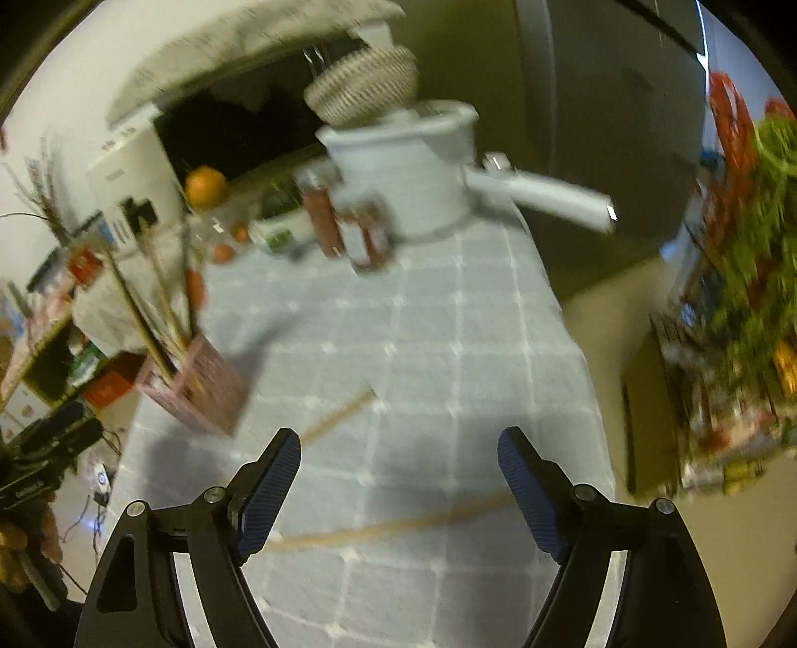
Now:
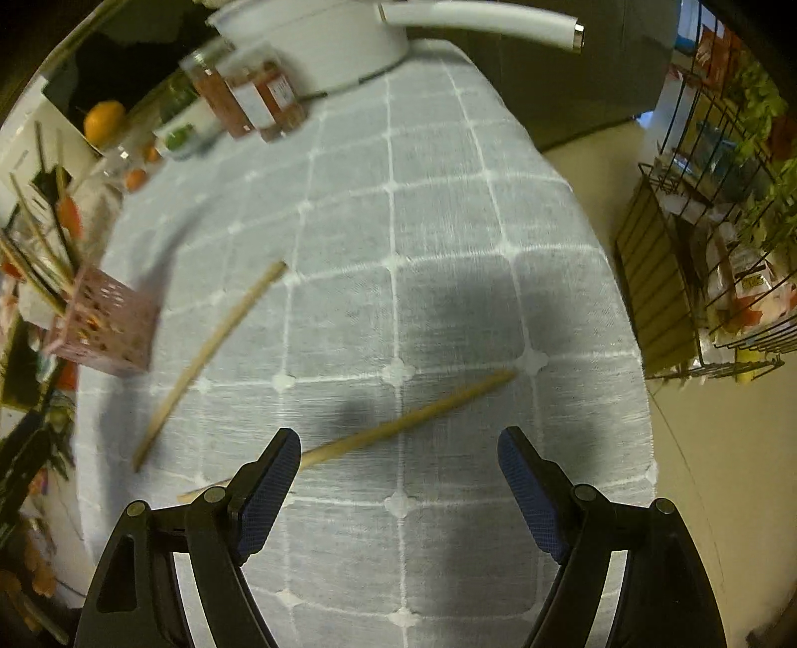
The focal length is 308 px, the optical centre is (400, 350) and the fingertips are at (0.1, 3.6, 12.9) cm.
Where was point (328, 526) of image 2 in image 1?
[382, 579]
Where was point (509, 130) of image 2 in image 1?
[547, 308]
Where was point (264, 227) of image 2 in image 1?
[355, 355]
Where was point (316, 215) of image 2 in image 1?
[399, 359]
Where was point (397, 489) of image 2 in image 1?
[441, 558]
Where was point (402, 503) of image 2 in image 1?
[443, 568]
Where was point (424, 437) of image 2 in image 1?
[464, 526]
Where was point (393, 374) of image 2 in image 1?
[447, 484]
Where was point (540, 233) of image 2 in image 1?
[557, 399]
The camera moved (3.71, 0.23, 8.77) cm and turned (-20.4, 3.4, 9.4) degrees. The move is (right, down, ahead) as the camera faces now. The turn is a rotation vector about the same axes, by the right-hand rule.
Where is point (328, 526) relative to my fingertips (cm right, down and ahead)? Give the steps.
In image 1: (382, 579)
Lens distortion: too large to triangulate
Depth by eye ≈ 14.6 cm
Right of the camera ≈ -4.0 cm
Down from the camera ≈ 9.7 cm
Offset = (right, down, depth) - fingertips = (-4.0, 9.7, 14.6) - (0.1, 3.6, 12.9) = (-4.1, 6.1, 1.7) cm
Between the fingers? no
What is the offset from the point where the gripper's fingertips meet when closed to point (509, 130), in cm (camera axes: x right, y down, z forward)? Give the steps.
In image 1: (547, 308)
Lens distortion: too large to triangulate
Depth by eye ≈ 19.6 cm
Right of the camera ≈ 9.0 cm
Down from the camera ≈ -18.3 cm
Offset = (right, down, depth) - fingertips = (9.0, -18.3, 19.6) - (0.1, 3.6, 12.9) = (8.9, -21.9, 6.7) cm
Between the fingers? no
